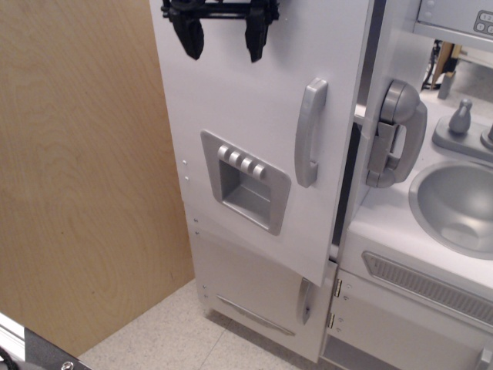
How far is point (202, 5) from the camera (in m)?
0.392
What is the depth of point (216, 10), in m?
0.388
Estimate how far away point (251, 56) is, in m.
0.411
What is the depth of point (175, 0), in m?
0.388
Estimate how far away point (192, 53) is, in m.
0.422
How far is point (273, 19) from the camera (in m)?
0.384
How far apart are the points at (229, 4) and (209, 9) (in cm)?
1.7
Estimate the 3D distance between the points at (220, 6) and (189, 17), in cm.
2.7
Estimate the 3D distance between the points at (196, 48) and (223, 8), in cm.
4.9
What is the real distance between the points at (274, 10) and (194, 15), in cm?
6.9
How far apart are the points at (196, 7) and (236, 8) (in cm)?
3.5
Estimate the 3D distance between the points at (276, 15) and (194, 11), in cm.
6.9
